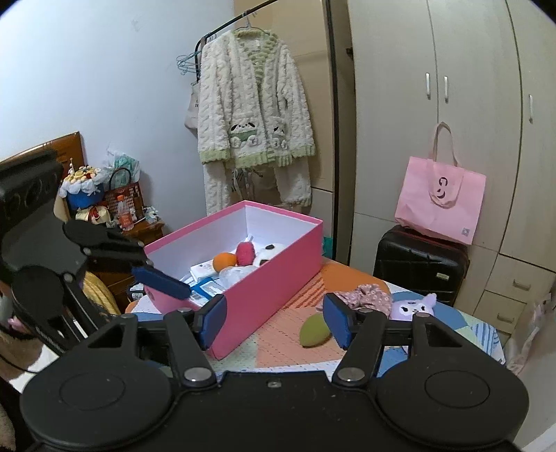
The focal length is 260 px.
In this photo, does the fluffy cardigan at pixel (x=254, y=115) lie less than 400mm from the point the shot was taken from?
no
how much deeper in the frame is pixel (x=151, y=235) than pixel (x=135, y=342)
In millimeters, please. Use a full sentence.
Seen from the camera, pixel (x=151, y=235) lies further off than pixel (x=135, y=342) by about 1112mm.
Tell me the distance from the camera to the box at pixel (x=271, y=292). In millimeters, please. Use a full sentence.
Along the camera's viewing axis, the box at pixel (x=271, y=292) is 397mm out.
Give me the depth of the cluttered nightstand at pixel (x=139, y=226). In millimeters, please. Use a full sentence.
The distance between the lens and the cluttered nightstand at pixel (x=139, y=226) is 1157mm.
Can you tell me which is farther away, pixel (x=247, y=161) or pixel (x=338, y=314)? Use a full sentence.
Between pixel (x=247, y=161) and pixel (x=338, y=314), the greater distance from the camera belongs to pixel (x=247, y=161).
What distance separates the cluttered nightstand at pixel (x=139, y=226) from the fluffy cardigan at pixel (x=254, y=115), in millimeters? Use a full sentence.
Between the cluttered nightstand at pixel (x=139, y=226) and the fluffy cardigan at pixel (x=254, y=115), the distance is 754mm.
What distance is pixel (x=74, y=94) from the camera at, in millimeters? Use a full sentence.
The distance from the camera to pixel (x=74, y=94) is 932mm.
What's the distance from my viewpoint to pixel (x=108, y=126), in millimeters? Use a full sentence.
Along the camera's viewing axis, pixel (x=108, y=126) is 1148mm out.
